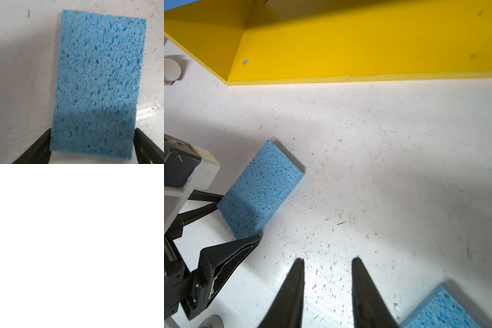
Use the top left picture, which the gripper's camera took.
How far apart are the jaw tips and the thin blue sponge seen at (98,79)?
5.3 cm
